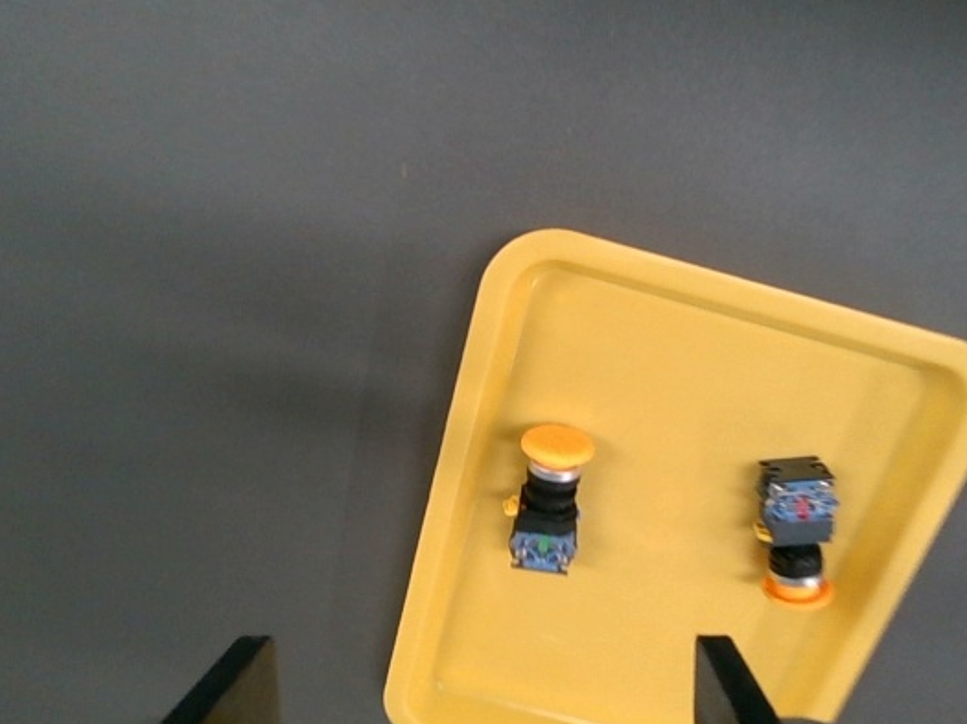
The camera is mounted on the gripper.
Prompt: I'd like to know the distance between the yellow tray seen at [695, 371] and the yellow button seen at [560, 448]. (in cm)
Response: 8 cm.

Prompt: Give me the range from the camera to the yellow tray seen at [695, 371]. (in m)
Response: 0.38 m.

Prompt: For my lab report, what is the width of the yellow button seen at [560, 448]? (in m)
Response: 0.04 m.

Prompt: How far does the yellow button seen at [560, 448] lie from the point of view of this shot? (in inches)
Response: 15 in.

